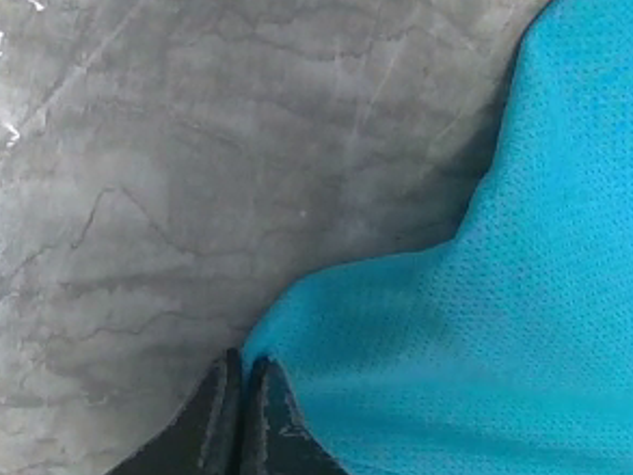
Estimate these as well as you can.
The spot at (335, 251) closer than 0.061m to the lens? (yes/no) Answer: no
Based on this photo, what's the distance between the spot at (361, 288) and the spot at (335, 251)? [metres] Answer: ~0.008m
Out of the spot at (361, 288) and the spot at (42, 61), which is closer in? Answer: the spot at (42, 61)
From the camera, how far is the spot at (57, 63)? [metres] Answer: ~0.125m
